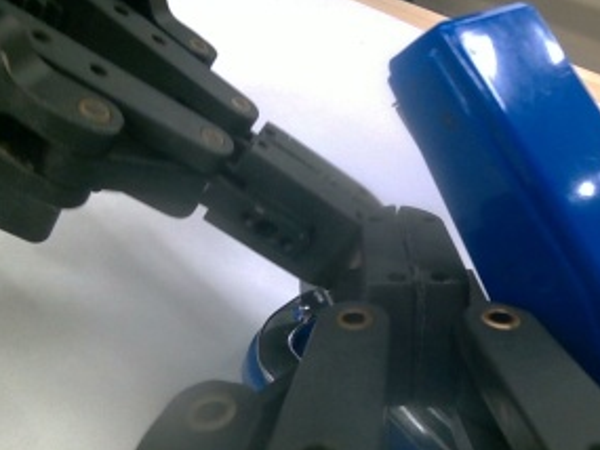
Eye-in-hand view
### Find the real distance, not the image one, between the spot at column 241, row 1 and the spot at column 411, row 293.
35.1 centimeters

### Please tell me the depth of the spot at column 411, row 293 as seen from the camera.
7.2 centimeters

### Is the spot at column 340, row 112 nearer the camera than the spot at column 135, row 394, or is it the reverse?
the spot at column 135, row 394

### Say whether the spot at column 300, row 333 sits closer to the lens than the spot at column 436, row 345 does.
no

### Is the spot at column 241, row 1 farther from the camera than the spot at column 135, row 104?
yes

